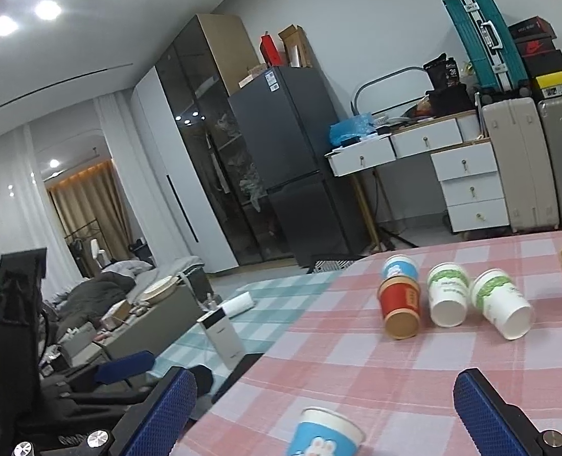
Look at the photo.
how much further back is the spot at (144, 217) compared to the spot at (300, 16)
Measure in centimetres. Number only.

103

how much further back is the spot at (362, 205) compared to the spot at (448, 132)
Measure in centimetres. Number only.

78

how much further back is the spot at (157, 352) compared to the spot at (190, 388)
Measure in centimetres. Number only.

101

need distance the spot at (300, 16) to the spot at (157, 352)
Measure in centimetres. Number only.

260

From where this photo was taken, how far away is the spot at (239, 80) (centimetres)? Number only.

245

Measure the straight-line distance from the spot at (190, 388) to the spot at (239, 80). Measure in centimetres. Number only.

271

